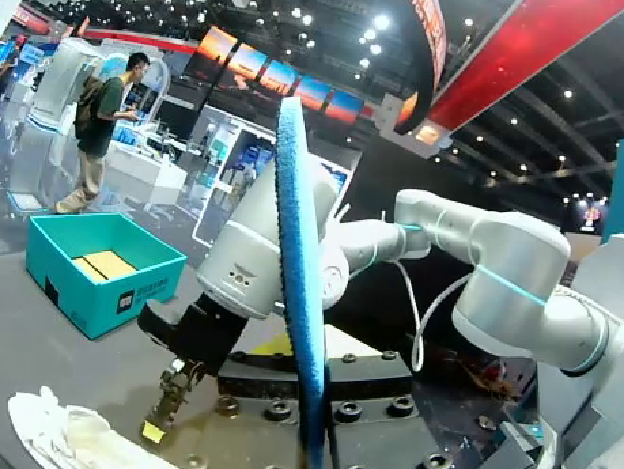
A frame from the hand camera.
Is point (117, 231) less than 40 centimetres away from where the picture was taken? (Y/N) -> N
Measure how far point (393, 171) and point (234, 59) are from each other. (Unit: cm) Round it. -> 607 centimetres
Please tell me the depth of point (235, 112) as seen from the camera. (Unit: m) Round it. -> 6.37 metres
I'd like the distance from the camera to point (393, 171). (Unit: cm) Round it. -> 221 centimetres
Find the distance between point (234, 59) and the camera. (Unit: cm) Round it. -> 607 centimetres
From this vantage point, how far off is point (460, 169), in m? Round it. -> 6.77 metres
